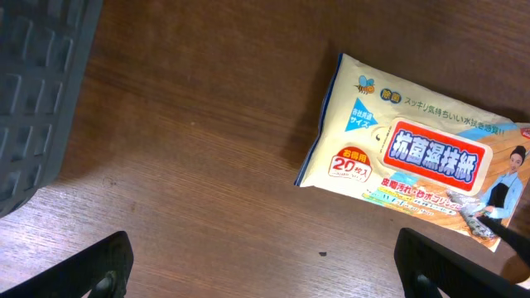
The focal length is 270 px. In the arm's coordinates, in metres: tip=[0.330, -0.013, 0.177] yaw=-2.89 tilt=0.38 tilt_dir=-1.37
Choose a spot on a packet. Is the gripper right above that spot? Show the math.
Packet: pixel (416, 153)
Going straight down, the gripper lands at: (260, 168)
Gap right in the picture ~ 0.149 m
Gap up in the picture ~ 0.020 m
Picture right, in the arm's axes = (cos(yaw), sin(yaw)) = (cos(-2.89), sin(-2.89)) = (-0.969, -0.249)
Picture up, in the arm's axes = (-sin(yaw), cos(yaw)) = (0.249, -0.969)
Move = gap right * picture right + gap up * picture up = 0.149 * (-0.969, -0.249) + 0.020 * (0.249, -0.969) = (-0.139, -0.056) m
Goal = tip + move = (0.330, -0.013) + (-0.139, -0.056) = (0.191, -0.069) m
Distance to move = sqrt((-0.139)**2 + (-0.056)**2) = 0.150 m
Lined up (within 0.02 m)? 0.150 >= 0.02, so no
